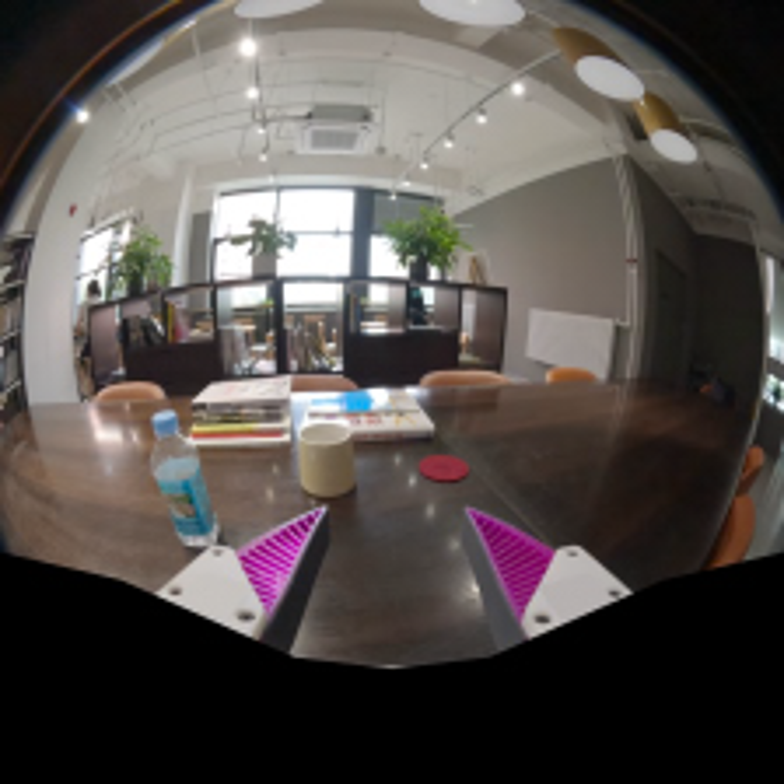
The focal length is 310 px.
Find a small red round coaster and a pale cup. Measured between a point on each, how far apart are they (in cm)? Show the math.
Small red round coaster: at (442, 467), depth: about 52.5 cm
Pale cup: at (323, 453), depth: about 41.6 cm
Gap across the image: about 19.1 cm
Depth gap = 52.5 - 41.6 = 10.9 cm
Total distance = sqrt(gap across the image^2 + depth gap^2) = sqrt(19.1^2 + 10.9^2) = 22.0 cm
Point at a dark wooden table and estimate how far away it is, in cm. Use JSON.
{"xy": [596, 474], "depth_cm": 48.0}
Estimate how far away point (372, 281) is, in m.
1.733
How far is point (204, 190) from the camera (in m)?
4.353
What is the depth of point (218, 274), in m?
5.196
